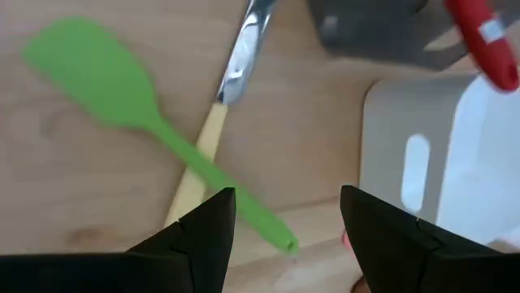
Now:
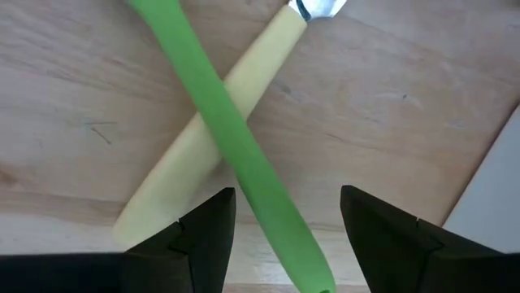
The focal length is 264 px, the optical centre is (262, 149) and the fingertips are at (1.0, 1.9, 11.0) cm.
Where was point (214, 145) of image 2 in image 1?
[202, 179]
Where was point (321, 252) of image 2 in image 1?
[284, 224]
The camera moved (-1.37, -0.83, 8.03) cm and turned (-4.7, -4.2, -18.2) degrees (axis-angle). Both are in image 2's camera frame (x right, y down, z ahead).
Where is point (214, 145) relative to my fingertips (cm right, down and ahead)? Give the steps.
Same point in image 1: (202, 179)
Lens distortion: small
Without the rotation = (202, 179) rotated by (4.7, 4.2, 18.2) degrees = (219, 140)
Parallax in x = 219 - 214 = 5 px, too small to triangulate
Estimated depth: about 9.2 cm
Right of the camera = (x - centre x) * depth / focal length = (214 - 262) * 9.2 / 264 = -1.7 cm
Down from the camera = (y - centre y) * depth / focal length = (145 - 149) * 9.2 / 264 = -0.1 cm
From the fingertips = (right, down, depth) - fingertips = (-1.7, -0.1, 9.2) - (1.0, 1.9, 11.0) = (-2.7, -2.0, -1.8) cm
Between the fingers? no
